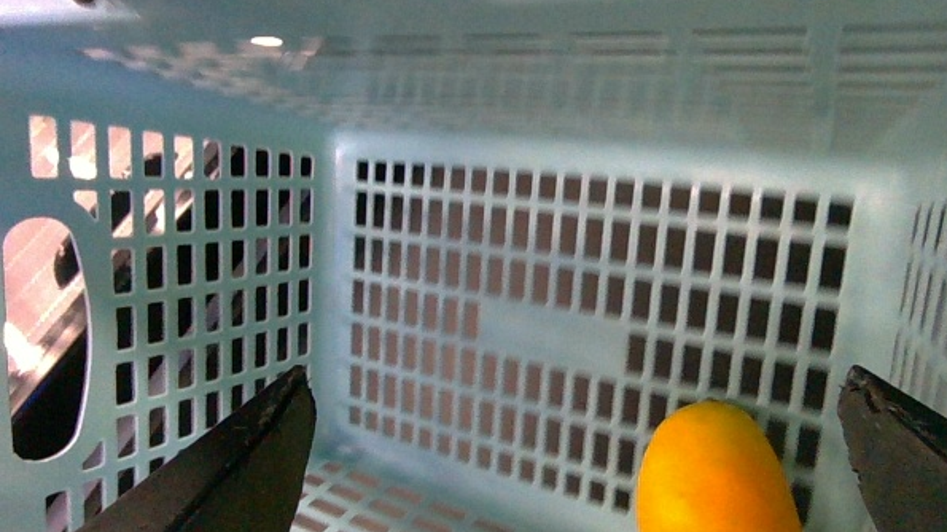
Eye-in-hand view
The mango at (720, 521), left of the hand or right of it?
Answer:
right
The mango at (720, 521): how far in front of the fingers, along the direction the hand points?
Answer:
7.7 centimetres
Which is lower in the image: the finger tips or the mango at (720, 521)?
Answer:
the mango at (720, 521)
